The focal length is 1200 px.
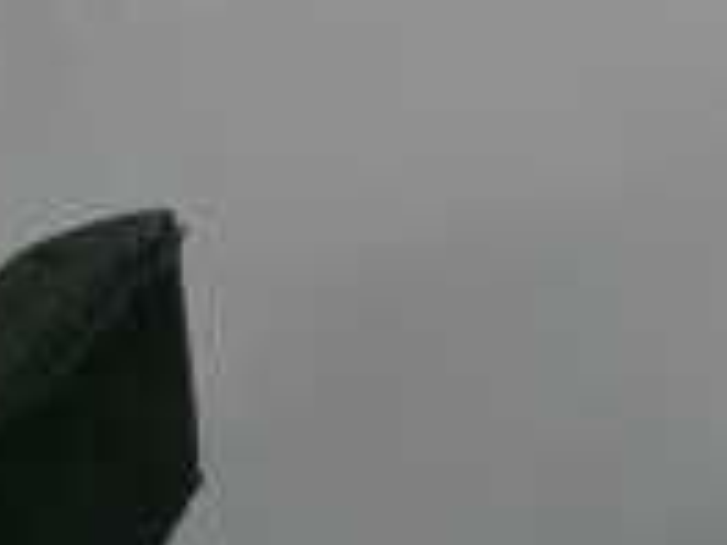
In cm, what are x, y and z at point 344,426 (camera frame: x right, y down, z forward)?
(-0.2, 2.1, 16.9)

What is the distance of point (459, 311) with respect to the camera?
0.18 metres

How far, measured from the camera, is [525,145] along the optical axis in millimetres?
192

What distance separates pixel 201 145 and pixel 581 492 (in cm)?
9.3

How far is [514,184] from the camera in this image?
7.38 inches

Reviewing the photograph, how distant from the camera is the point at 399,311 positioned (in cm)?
17.9

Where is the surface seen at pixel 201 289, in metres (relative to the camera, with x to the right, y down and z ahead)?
(-0.024, 0.002, 0.191)

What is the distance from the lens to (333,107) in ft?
0.68

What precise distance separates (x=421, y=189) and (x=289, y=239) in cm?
2.2

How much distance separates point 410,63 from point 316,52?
0.061 feet

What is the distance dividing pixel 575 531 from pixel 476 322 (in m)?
0.04

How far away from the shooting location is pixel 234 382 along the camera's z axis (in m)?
0.18

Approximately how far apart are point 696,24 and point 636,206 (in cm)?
4.2

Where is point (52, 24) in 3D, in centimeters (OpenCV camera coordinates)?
(-5.9, -4.8, 24.0)

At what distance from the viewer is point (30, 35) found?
0.789ft

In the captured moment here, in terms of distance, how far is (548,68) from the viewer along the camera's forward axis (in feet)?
0.66

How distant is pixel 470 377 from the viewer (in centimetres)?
16.8
